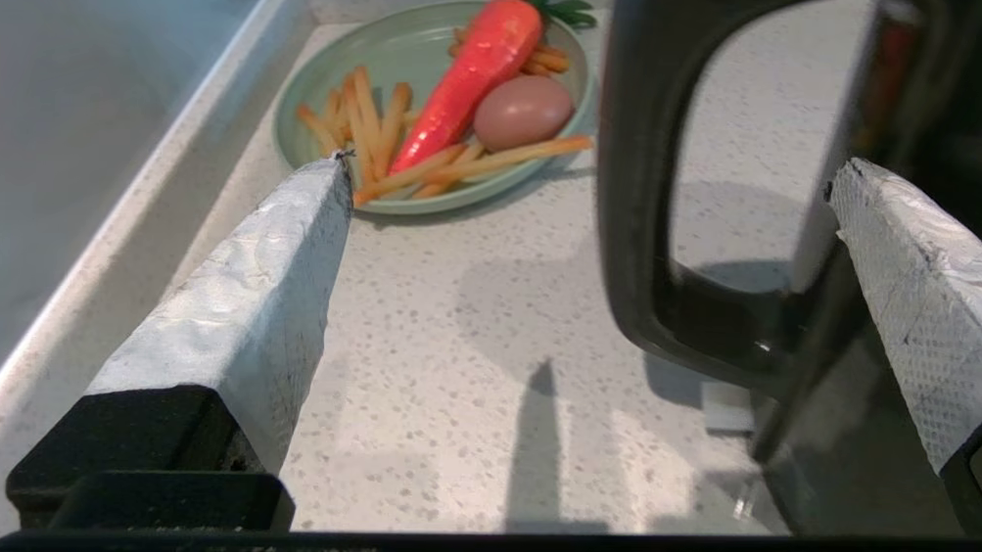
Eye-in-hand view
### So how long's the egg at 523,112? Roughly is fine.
6 centimetres

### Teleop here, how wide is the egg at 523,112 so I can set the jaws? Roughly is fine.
4 centimetres

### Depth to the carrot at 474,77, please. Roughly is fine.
38 centimetres

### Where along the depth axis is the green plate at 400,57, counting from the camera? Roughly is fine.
45 centimetres

